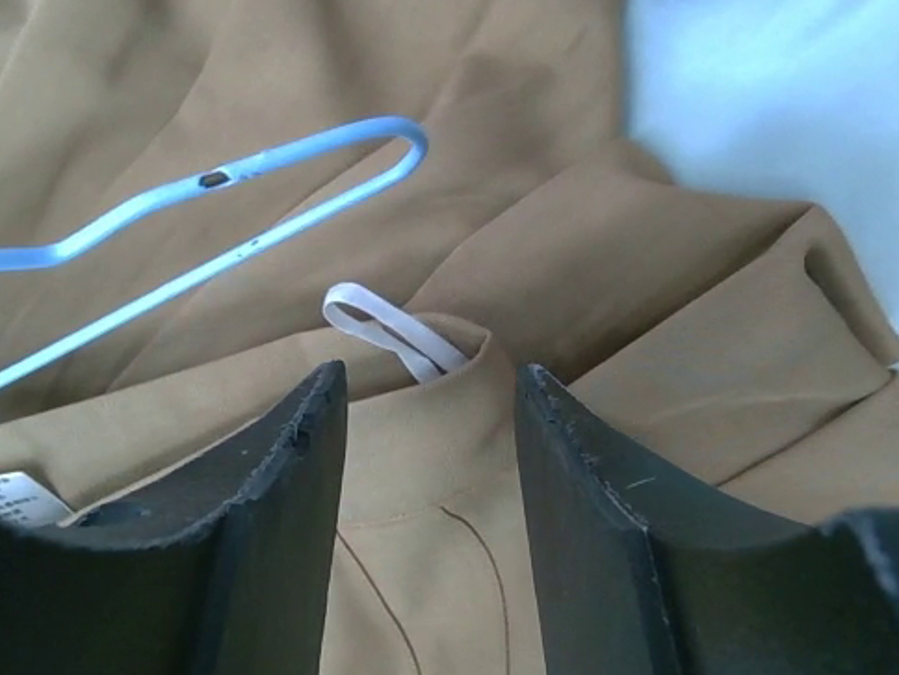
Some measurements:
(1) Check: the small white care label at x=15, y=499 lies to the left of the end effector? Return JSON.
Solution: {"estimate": true}
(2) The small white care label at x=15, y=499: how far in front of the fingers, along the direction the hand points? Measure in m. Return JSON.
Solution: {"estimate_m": 0.009}
